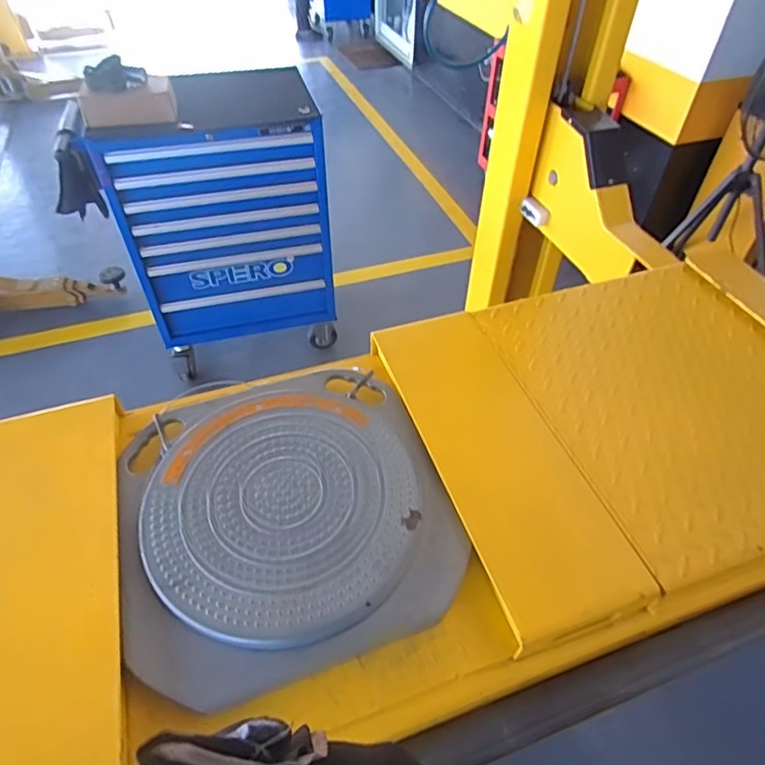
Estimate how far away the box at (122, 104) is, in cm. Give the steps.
Endpoints: (79, 106), (176, 99)
Actual span ≈ 28.1 cm
Span in pixels = √((176 - 79)² + (106 - 99)²) = 97 px
Focal length ≈ 530 px
Depth = focal length · actual span / span in pixels = 530 · 28.1 / 97 = 153.5 cm
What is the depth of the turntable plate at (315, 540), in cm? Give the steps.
Endpoints: (122, 655), (460, 519)
Actual span ≈ 45.1 cm
Span in pixels = √((460 - 122)² + (655 - 519)²) = 364 px
Depth = focal length · actual span / span in pixels = 530 · 45.1 / 364 = 65.7 cm
